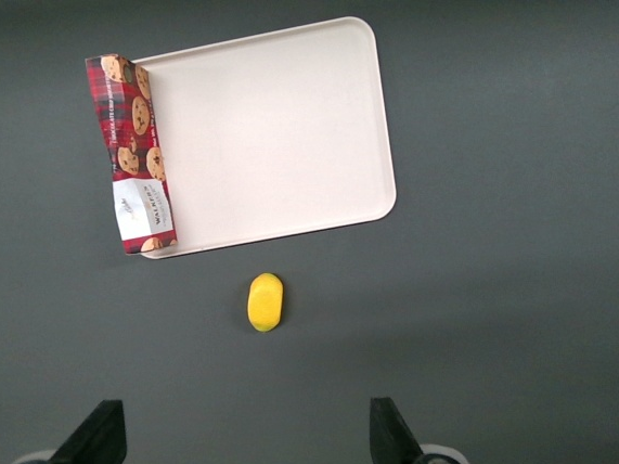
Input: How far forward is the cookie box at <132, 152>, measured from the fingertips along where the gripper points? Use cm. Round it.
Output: 40 centimetres along the approach axis.
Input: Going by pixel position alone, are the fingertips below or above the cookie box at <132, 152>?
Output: In the image, the fingertips are below the cookie box at <132, 152>.
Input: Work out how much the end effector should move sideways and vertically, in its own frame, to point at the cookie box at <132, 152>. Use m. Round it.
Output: Move 0.17 metres to the left and 0.13 metres up.
